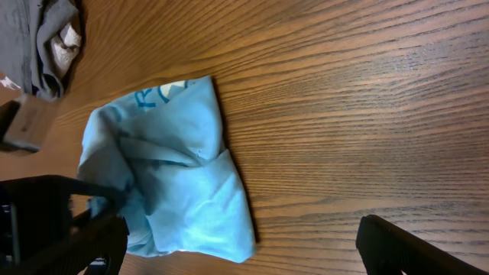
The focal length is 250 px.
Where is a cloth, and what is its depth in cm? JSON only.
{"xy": [155, 155], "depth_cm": 28.0}
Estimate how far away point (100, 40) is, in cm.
40.4
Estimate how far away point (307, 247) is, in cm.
24.0
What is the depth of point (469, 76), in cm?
15.7
